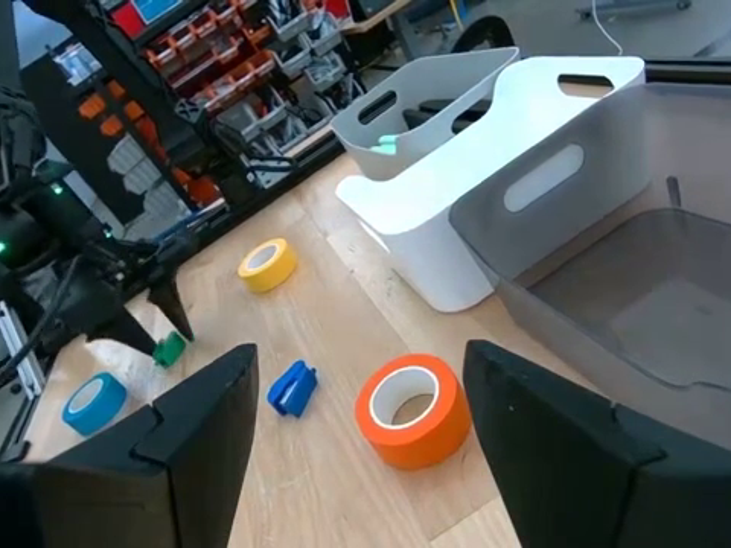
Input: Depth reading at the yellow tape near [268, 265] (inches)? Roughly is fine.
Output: That's 20 inches.
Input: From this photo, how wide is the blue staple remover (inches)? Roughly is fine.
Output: That'd be about 1 inch.
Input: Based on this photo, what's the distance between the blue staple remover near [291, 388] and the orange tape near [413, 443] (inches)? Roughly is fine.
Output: Around 5 inches.
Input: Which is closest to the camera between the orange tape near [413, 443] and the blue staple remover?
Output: That would be the orange tape.
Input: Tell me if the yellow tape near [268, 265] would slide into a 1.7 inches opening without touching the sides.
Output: no
